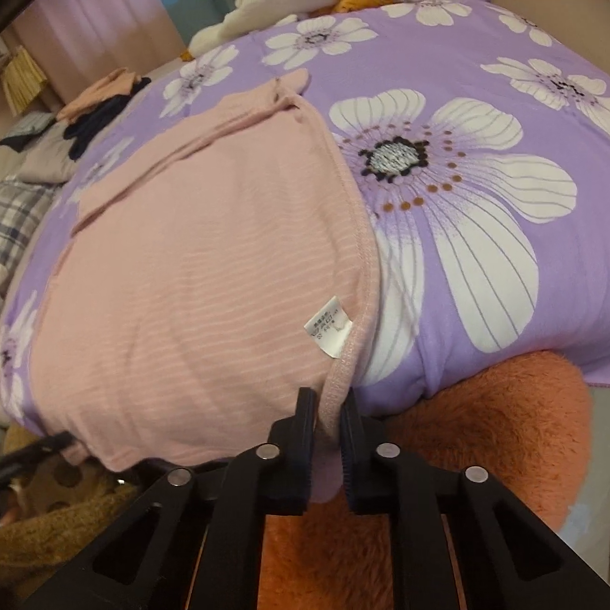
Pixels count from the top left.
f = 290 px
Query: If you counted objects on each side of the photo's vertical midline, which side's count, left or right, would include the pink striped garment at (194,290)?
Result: left
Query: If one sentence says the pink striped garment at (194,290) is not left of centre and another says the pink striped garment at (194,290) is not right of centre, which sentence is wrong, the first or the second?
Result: the first
